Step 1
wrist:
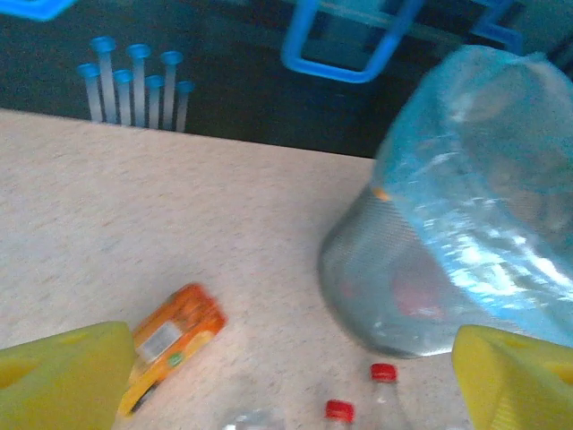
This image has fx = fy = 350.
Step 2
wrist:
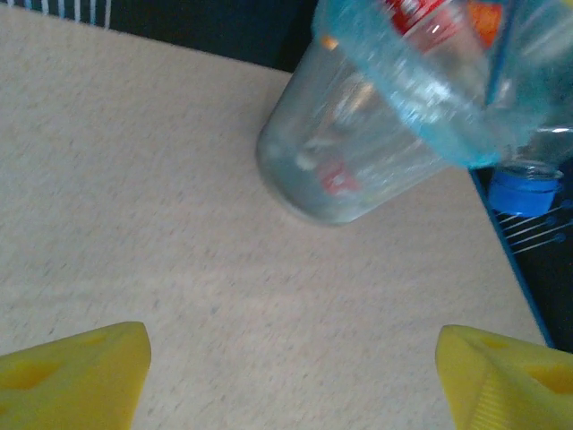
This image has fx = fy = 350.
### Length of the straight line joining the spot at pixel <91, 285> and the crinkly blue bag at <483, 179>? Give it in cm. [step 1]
Around 38.5 cm.

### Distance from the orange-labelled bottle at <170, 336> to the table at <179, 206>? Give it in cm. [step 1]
Around 18.6 cm.

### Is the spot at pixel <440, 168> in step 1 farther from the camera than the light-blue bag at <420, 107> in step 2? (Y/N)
N.

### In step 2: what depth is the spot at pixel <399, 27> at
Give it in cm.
Around 31.6 cm.

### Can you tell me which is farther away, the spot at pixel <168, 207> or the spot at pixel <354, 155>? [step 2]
The spot at pixel <168, 207>.

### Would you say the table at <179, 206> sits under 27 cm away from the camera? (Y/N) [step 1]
N.

